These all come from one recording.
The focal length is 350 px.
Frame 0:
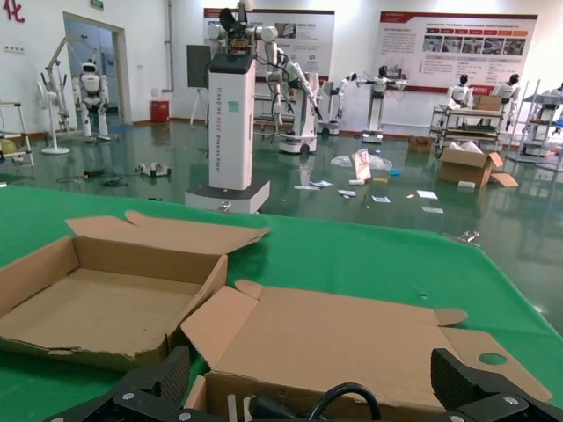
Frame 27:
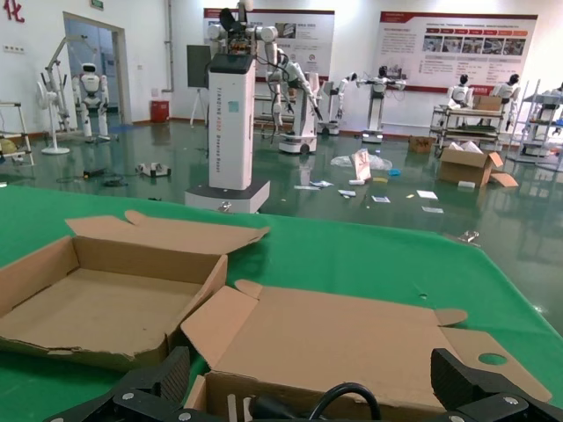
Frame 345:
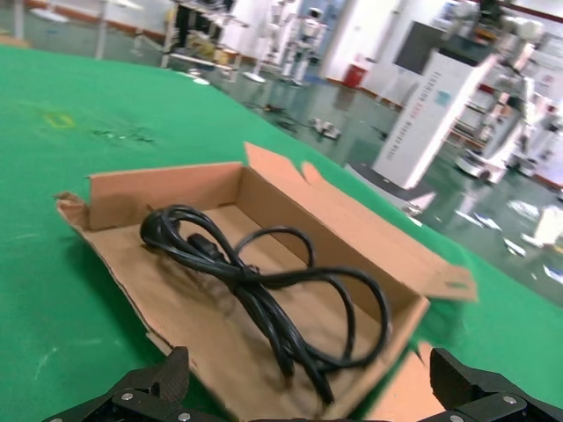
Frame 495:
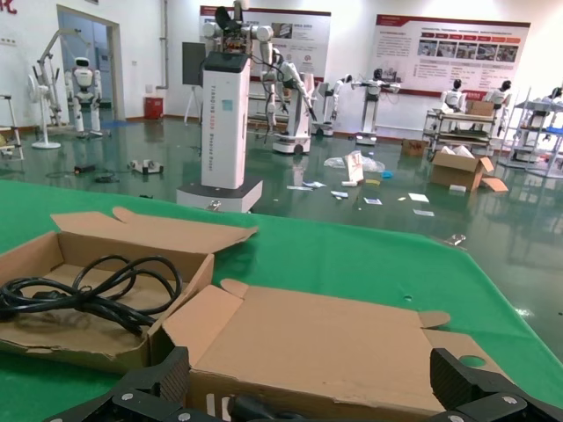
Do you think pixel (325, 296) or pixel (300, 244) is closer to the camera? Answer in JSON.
{"answer": "pixel (325, 296)"}
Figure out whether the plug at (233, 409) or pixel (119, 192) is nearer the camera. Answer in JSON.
{"answer": "plug at (233, 409)"}
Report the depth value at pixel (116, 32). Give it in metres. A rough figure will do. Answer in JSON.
{"answer_m": 6.0}
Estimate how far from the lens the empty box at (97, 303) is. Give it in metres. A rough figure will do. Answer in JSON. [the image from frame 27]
{"answer_m": 0.4}
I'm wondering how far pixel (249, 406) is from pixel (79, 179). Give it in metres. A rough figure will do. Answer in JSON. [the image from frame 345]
{"answer_m": 0.3}
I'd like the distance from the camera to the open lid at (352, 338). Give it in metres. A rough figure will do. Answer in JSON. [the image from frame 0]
{"answer_m": 0.4}
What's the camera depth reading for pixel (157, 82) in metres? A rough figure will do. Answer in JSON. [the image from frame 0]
{"answer_m": 6.8}
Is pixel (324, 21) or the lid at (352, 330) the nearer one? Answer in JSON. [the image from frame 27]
{"answer": "lid at (352, 330)"}
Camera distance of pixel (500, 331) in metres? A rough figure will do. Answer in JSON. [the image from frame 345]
{"answer_m": 0.4}
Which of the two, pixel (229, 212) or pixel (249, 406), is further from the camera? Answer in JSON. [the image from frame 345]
{"answer": "pixel (229, 212)"}
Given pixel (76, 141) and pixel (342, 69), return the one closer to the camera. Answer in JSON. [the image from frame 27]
{"answer": "pixel (76, 141)"}
